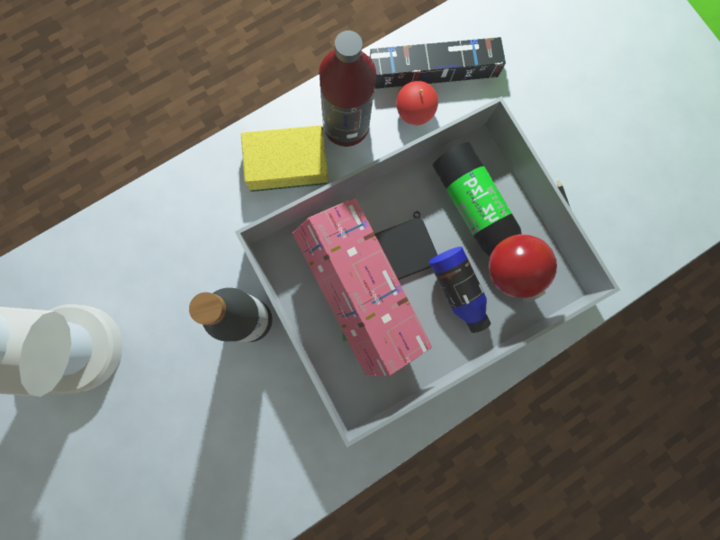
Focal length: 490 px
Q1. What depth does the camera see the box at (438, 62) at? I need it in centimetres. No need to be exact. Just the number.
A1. 70

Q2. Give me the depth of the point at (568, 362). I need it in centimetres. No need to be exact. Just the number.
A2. 130

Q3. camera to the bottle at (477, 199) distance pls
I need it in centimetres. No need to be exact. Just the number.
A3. 65

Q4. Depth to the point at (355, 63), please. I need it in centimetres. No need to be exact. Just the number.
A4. 55

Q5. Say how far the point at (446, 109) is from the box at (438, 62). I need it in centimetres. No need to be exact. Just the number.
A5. 7

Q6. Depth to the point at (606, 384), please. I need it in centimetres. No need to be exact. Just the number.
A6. 130

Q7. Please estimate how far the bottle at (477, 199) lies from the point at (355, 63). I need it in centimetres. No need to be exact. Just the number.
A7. 24

